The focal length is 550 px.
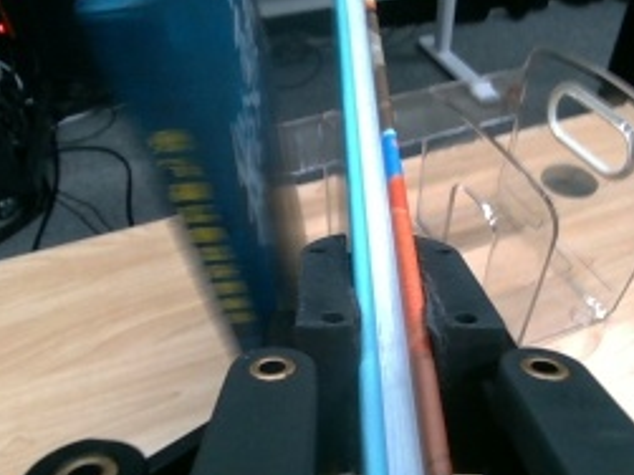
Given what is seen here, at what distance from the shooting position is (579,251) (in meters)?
0.396

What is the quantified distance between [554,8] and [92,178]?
1967mm

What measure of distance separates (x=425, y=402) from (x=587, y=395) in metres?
0.020

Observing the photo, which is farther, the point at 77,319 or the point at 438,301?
the point at 77,319

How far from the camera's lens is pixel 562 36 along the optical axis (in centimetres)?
211.9

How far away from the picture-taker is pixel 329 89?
72.71 inches

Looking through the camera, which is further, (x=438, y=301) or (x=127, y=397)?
(x=127, y=397)

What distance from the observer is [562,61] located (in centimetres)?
36.7

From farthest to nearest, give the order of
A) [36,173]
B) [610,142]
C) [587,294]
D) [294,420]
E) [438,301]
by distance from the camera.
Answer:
[36,173] → [587,294] → [610,142] → [438,301] → [294,420]

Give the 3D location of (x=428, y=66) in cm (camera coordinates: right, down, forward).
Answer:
(39.7, -60.8, 196.7)

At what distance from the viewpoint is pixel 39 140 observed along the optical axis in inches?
62.07

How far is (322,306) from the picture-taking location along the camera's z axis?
0.273 feet

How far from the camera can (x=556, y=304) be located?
0.392 m

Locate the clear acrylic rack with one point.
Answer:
(567, 200)

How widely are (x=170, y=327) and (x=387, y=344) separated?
34.1cm

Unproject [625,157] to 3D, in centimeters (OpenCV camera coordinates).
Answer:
(19.0, -4.9, 33.6)

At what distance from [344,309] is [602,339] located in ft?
1.156

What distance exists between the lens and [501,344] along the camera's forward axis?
0.077 meters

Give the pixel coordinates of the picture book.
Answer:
(380, 200)
